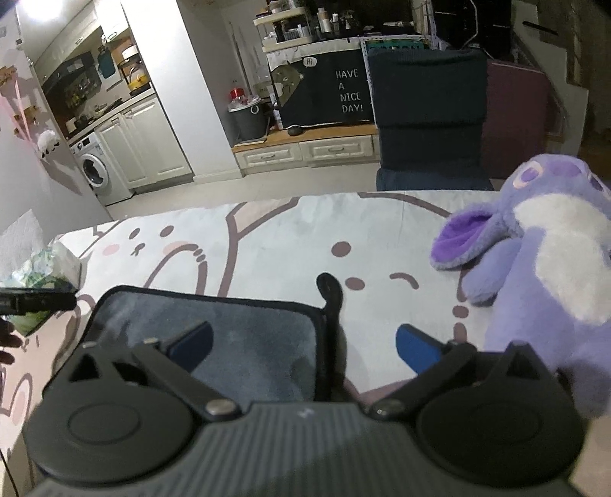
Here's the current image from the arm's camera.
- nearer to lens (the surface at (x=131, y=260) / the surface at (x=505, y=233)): The surface at (x=505, y=233).
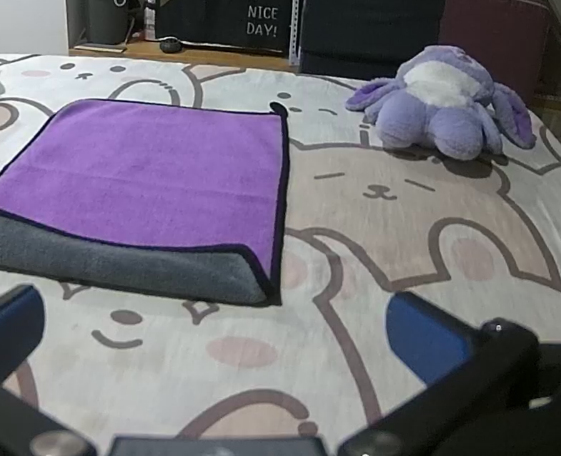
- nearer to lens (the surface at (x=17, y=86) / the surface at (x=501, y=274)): The surface at (x=501, y=274).
